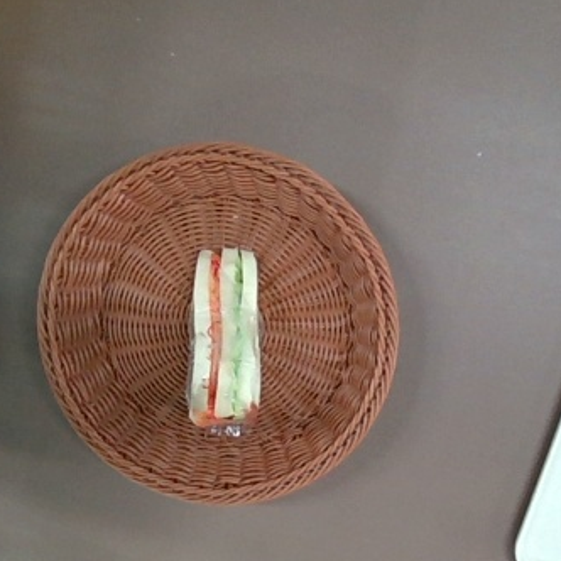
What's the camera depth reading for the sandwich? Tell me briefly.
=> Estimated at 49.4 centimetres.
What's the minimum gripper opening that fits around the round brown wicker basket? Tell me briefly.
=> Best guess: 29.2 centimetres.
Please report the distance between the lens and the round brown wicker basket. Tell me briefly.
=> 56.5 centimetres, roughly.
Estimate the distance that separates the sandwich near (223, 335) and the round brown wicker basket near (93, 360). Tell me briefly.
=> Roughly 14.5 centimetres in a straight line.
